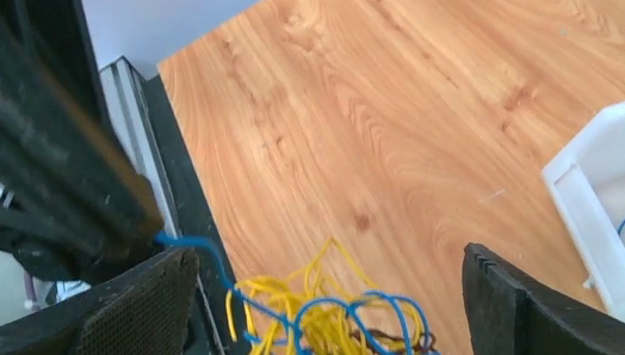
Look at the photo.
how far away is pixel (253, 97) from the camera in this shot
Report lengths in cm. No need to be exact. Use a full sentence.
The camera sees pixel (253, 97) at a depth of 54 cm.
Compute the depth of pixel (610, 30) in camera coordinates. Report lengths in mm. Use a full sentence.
Pixel (610, 30) has a depth from the camera of 425 mm.
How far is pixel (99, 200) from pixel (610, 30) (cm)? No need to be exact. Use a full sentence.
A string stretched from pixel (99, 200) to pixel (610, 30) would measure 46 cm.
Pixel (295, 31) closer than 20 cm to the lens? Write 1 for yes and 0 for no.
0
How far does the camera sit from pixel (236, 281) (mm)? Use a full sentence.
From the viewpoint of this photo, pixel (236, 281) is 434 mm away.
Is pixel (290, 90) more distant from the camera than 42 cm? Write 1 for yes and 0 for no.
1
